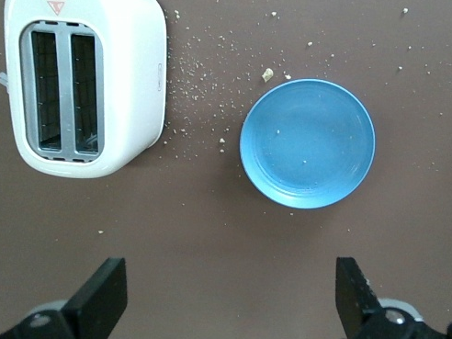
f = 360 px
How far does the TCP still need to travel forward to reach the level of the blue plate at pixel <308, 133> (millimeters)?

377

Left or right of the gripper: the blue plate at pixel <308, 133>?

right

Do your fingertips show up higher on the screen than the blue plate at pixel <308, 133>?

no

